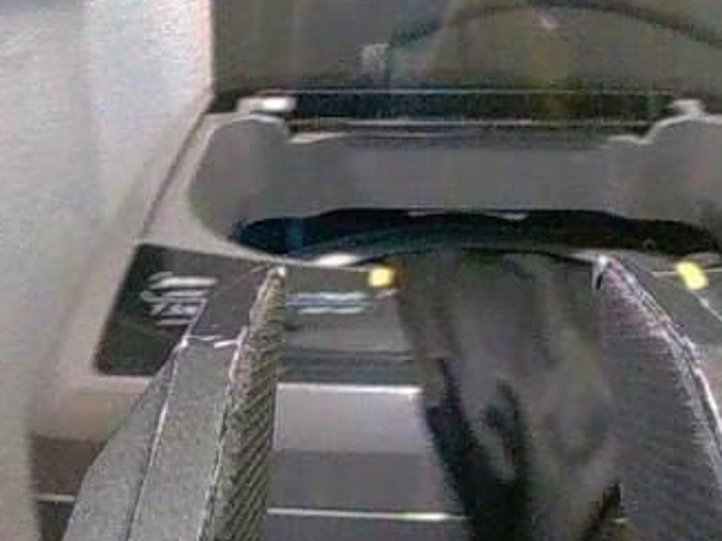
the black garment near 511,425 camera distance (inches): 15.4
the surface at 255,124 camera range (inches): 28.4
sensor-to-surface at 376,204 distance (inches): 30.6
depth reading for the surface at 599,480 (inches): 15.4
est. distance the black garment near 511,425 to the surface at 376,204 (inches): 16.0
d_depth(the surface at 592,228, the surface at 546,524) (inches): 15.4
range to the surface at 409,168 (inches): 30.0
